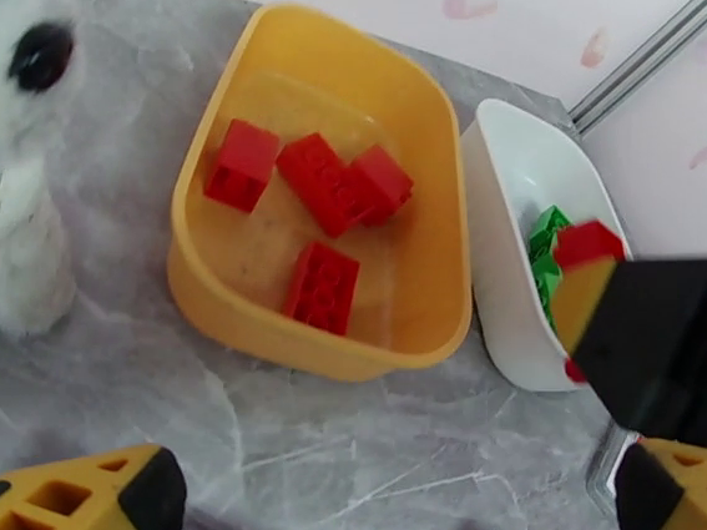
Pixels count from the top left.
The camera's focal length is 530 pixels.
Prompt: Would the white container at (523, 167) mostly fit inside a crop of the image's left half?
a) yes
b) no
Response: b)

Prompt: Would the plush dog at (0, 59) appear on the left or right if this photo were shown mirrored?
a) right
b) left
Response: a)

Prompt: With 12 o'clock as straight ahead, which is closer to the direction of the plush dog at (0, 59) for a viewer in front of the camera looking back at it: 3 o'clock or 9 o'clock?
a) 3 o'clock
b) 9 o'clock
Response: a)

